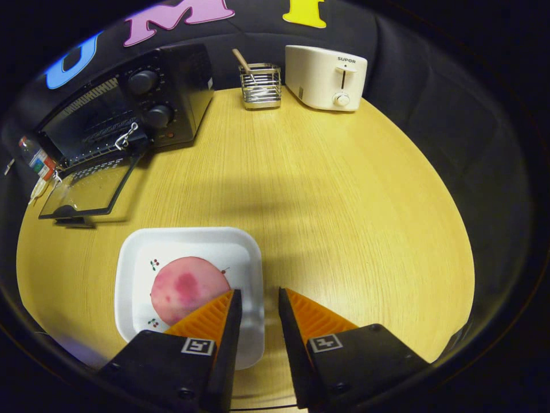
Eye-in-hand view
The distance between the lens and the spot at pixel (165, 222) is 20.0 cm.
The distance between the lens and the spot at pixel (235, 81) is 43.3 cm.
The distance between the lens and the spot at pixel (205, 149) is 26.7 cm.
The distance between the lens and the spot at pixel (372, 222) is 20.7 cm.
